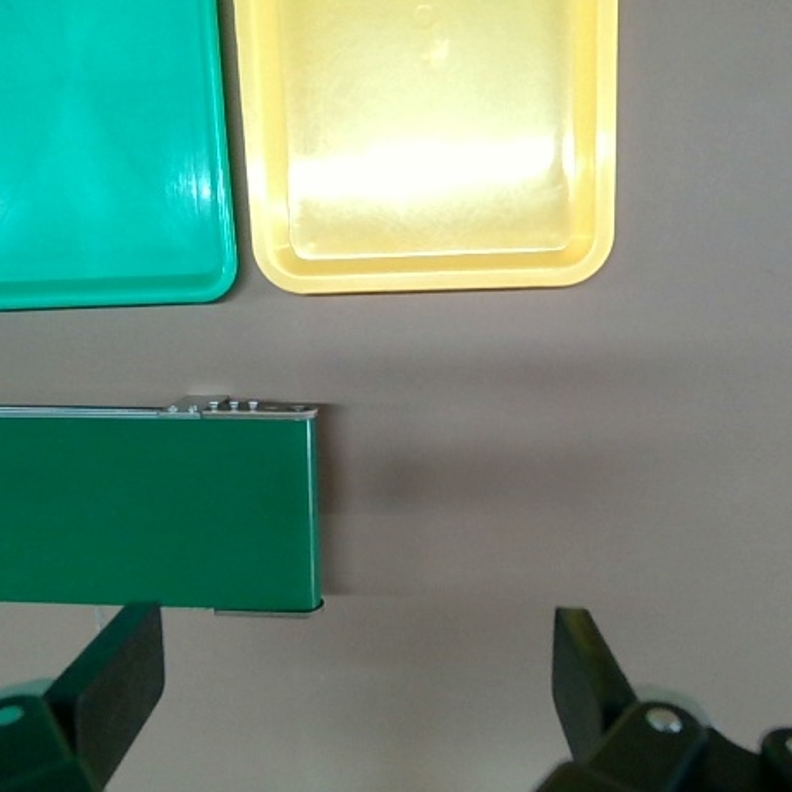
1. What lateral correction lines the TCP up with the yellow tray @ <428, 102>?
2.9 cm right
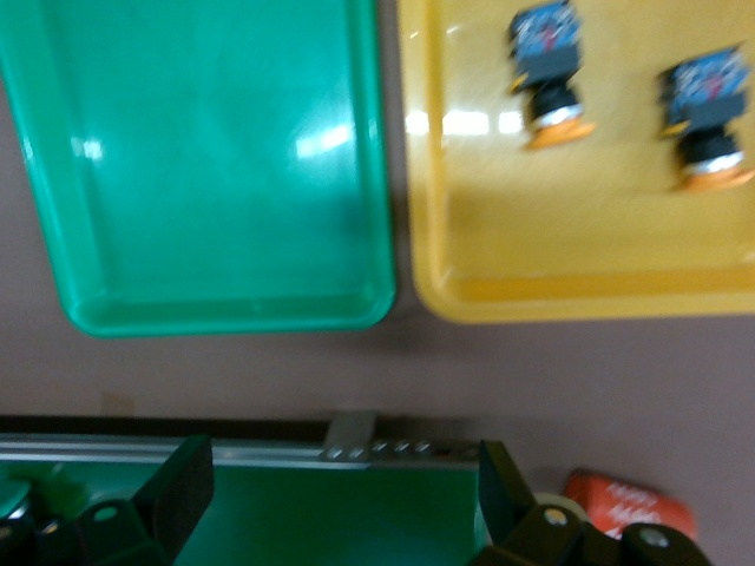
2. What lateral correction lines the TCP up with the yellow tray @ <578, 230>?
15.0 cm right
